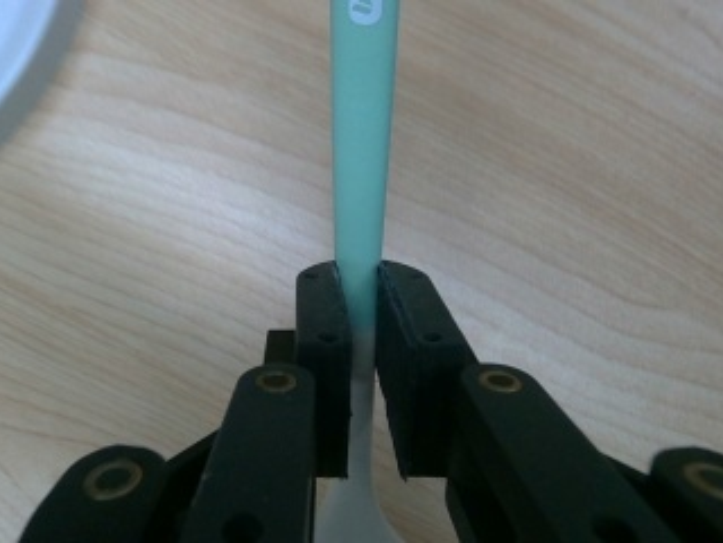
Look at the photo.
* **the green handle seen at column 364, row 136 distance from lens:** 0.084m
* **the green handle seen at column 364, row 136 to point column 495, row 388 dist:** 0.045m
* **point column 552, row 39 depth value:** 0.170m
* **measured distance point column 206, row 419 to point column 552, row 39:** 0.167m
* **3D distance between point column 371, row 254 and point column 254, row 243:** 0.067m
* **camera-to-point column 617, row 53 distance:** 0.171m
